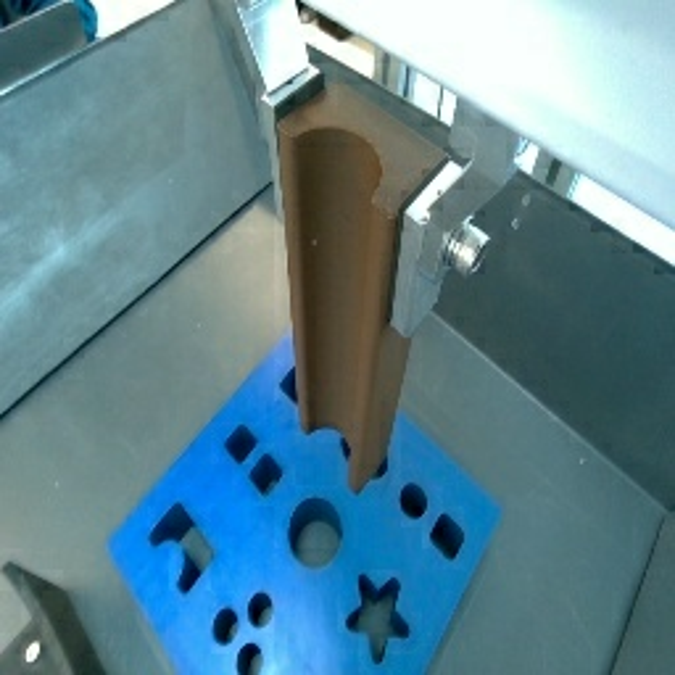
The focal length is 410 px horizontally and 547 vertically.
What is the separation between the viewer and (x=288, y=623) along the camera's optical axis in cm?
30.2

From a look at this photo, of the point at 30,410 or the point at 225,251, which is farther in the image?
the point at 225,251

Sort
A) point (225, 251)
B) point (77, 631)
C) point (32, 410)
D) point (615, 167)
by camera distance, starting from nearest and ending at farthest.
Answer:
1. point (615, 167)
2. point (77, 631)
3. point (32, 410)
4. point (225, 251)

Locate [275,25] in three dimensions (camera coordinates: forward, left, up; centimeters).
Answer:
(12.2, 1.6, 7.0)

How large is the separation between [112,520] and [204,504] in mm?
113

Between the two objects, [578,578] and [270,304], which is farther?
[270,304]

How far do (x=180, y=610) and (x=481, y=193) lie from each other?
0.311 meters

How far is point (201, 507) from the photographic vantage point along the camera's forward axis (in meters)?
0.341

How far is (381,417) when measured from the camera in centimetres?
18.4

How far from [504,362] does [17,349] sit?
527 millimetres

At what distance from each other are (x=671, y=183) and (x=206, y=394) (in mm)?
429

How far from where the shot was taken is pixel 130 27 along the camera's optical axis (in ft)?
1.595

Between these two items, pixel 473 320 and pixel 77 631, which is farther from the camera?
pixel 473 320

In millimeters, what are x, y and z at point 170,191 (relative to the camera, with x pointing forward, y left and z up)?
(519, 203, 139)

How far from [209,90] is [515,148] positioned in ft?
1.764

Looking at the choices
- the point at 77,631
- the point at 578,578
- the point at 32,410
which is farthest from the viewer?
the point at 32,410

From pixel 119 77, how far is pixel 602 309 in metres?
0.542

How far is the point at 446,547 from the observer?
0.356 meters

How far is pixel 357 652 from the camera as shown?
0.293m

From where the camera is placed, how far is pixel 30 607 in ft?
0.980

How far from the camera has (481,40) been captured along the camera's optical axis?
75 mm

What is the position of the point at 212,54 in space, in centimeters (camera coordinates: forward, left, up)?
(53.9, 15.5, 28.1)

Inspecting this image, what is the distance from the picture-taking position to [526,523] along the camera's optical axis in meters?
0.378
